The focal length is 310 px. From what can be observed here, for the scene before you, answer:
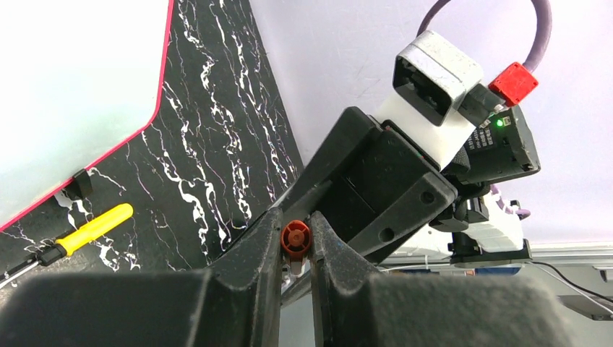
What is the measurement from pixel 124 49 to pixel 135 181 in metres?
0.18

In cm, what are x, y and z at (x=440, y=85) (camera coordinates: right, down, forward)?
(7.3, -4.7, 16.2)

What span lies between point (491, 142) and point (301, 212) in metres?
0.15

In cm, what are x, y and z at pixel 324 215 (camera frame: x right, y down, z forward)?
(1.6, 2.6, 21.1)

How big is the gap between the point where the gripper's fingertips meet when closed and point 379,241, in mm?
64

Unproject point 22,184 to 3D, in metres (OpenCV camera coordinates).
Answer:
(-0.214, 0.006, 0.237)

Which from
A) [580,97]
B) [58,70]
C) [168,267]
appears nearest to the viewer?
[58,70]

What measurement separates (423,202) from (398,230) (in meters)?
0.02

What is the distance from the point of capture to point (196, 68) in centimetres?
50.9

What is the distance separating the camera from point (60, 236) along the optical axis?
0.30 metres

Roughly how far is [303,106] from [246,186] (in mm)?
300

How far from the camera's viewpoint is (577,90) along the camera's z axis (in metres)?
0.57

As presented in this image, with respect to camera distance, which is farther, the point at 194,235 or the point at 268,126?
the point at 268,126

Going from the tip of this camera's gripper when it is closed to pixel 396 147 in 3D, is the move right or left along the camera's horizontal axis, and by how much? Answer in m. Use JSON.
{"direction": "right", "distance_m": 0.061}

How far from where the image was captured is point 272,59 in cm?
75.5

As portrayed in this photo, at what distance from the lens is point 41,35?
0.18m

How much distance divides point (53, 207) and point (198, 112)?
25.2 cm

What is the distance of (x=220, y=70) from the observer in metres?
0.56

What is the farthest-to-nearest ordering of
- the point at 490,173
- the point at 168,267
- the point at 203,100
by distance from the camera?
1. the point at 203,100
2. the point at 168,267
3. the point at 490,173

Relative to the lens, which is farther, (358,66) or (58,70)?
(358,66)

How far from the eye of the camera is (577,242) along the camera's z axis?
2.205 feet

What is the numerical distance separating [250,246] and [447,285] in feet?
0.23

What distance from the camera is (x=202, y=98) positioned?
0.51 metres

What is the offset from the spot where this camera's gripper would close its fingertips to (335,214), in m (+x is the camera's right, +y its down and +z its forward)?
(0.026, 0.007, 0.059)

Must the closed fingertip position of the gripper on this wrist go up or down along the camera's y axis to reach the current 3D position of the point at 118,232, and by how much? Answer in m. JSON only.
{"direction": "down", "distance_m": 0.046}

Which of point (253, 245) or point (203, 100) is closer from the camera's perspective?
point (253, 245)

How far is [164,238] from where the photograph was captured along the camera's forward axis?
40.8 centimetres
